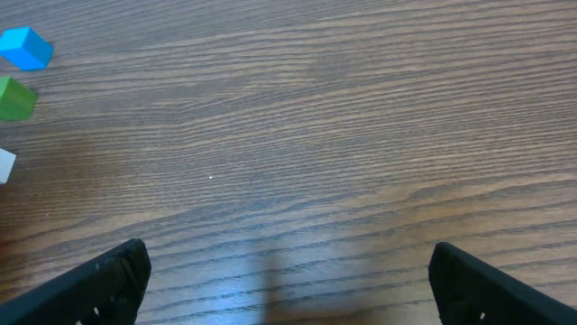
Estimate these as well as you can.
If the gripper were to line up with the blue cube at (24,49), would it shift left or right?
Left
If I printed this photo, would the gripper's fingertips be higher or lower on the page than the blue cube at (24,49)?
Lower
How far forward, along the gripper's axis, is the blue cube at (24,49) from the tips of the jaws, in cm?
21.4 cm
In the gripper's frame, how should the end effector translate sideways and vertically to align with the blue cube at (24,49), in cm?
Left: 24.8 cm, then up: 4.0 cm
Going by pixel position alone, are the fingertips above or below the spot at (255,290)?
Above
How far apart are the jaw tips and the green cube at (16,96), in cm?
29.4 cm
